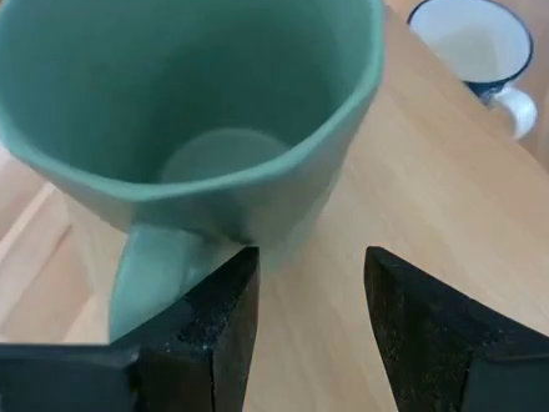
Question: After a 2 inches push forward along its pointing axis, is the end effector still shy of the teal mug at <184, 88>? Yes or no?
Answer: yes

Question: can u tell if the teal mug at <184, 88> is left or right of gripper
Reply in plain English.
Answer: Left for the teal mug at <184, 88>.

Question: What's the fingertip-to-target distance if the target is the handle at <151, 289>? Reply in plain English.
Answer: About 1.8 inches from the handle at <151, 289>.

